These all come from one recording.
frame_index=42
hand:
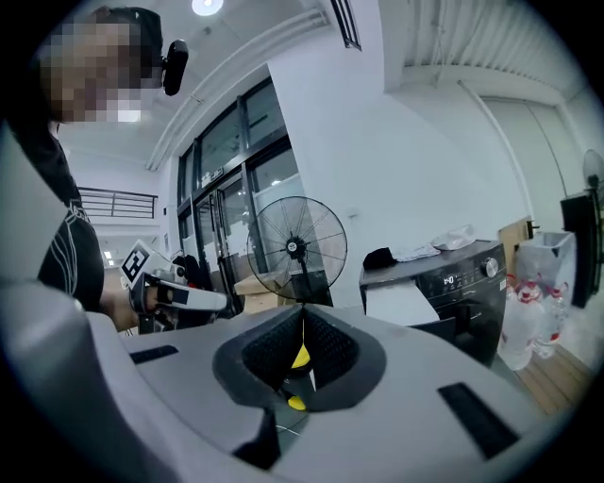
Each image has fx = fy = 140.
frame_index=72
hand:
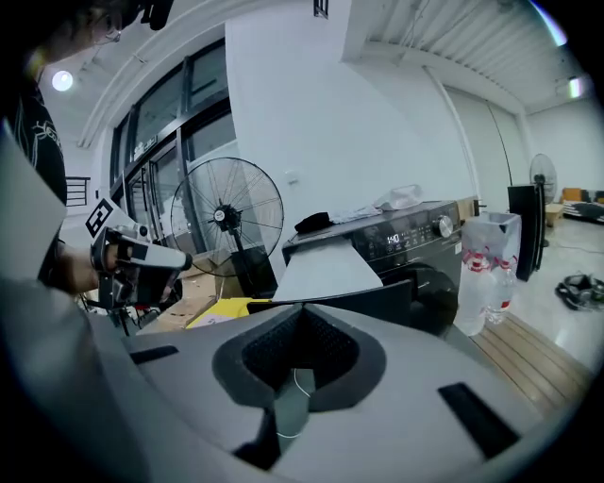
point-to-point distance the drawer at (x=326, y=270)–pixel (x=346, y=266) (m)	0.04
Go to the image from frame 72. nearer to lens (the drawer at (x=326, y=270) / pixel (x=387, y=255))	drawer at (x=326, y=270)
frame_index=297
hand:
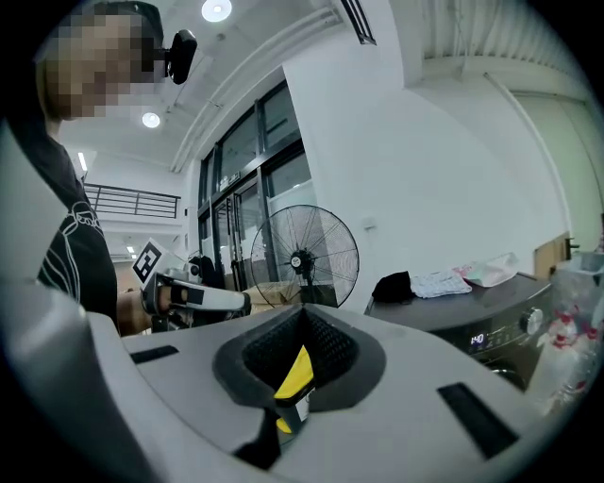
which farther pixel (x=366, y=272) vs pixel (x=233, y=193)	pixel (x=233, y=193)
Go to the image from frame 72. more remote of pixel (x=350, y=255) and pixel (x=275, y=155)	pixel (x=275, y=155)
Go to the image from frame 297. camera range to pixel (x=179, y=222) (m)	3.40
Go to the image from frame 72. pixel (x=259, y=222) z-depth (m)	1.03
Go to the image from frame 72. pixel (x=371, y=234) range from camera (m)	0.36
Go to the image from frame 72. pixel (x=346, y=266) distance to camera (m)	0.26
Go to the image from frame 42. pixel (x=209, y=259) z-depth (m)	2.48
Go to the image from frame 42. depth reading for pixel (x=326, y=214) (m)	1.09
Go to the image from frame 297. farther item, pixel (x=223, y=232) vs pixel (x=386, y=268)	pixel (x=223, y=232)
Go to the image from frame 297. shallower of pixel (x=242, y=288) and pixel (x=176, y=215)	pixel (x=242, y=288)
